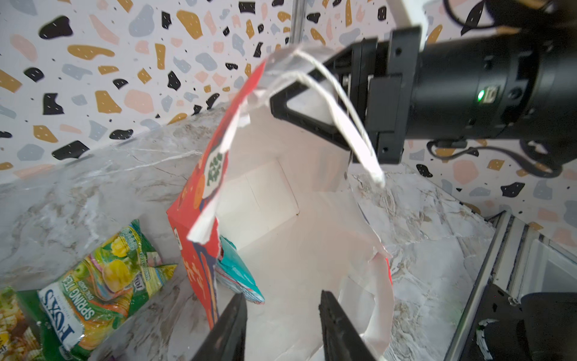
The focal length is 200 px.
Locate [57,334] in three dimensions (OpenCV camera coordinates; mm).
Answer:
(-292, 173, 259)

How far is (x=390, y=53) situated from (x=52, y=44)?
1.775ft

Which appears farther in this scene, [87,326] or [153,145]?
[153,145]

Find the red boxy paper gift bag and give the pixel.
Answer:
[200, 193]

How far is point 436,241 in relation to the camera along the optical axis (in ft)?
1.388

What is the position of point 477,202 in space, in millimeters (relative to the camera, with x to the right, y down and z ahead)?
(502, 30, 526)

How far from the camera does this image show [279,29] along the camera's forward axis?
0.623m

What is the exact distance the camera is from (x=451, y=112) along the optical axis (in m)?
0.119

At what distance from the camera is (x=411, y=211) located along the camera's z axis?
1.506 feet

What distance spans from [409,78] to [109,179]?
53.7cm

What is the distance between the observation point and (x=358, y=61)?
126mm

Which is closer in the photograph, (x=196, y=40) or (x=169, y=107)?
(x=196, y=40)

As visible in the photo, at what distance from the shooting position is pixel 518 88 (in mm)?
106

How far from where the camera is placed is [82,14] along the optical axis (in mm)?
351

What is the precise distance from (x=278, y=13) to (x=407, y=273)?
0.709 meters

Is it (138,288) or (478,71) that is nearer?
(478,71)

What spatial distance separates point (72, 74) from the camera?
38.4 centimetres

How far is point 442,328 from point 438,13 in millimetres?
571
